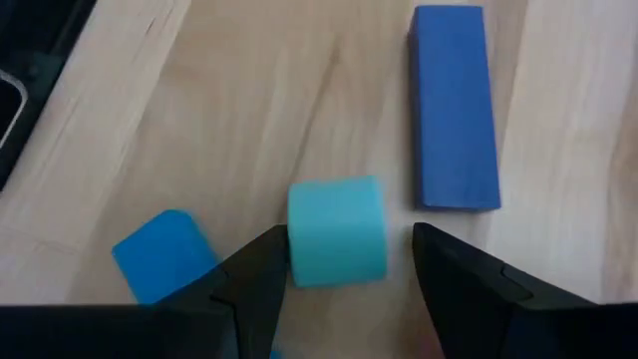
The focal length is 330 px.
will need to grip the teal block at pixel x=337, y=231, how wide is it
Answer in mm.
29 mm

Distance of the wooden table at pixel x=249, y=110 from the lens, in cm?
12.7 cm

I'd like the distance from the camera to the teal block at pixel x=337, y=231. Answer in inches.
3.8 in

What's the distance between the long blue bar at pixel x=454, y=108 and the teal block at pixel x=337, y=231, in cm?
5.7 cm

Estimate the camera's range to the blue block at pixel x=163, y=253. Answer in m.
0.102 m

